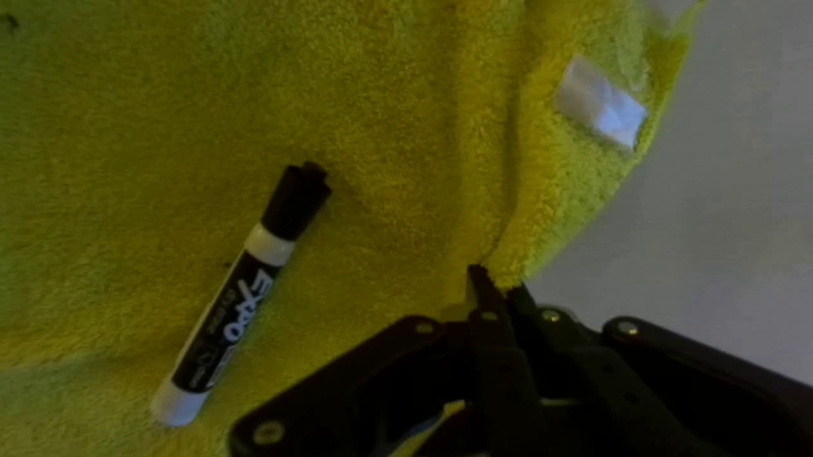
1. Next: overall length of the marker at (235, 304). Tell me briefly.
It's 117 mm long.
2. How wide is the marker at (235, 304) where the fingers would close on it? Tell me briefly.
The marker at (235, 304): about 15 mm.
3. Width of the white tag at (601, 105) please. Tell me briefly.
About 16 mm, judging by the image.
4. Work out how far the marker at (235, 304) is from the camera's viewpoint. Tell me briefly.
Roughly 172 mm.
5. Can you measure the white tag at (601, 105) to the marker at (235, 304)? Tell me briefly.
143 mm
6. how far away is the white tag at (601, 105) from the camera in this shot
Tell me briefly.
It's 145 mm away.
